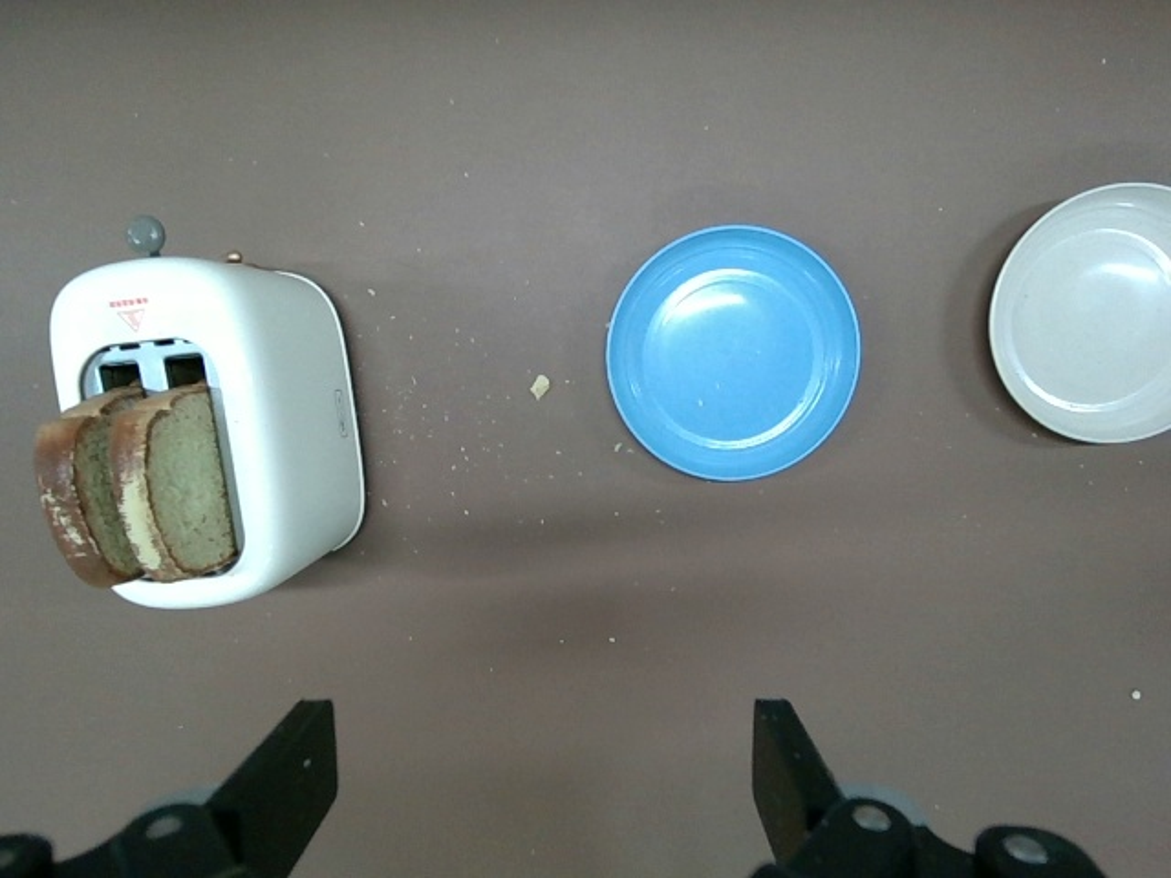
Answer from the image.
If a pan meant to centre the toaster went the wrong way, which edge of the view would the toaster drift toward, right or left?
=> left
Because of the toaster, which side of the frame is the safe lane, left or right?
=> right
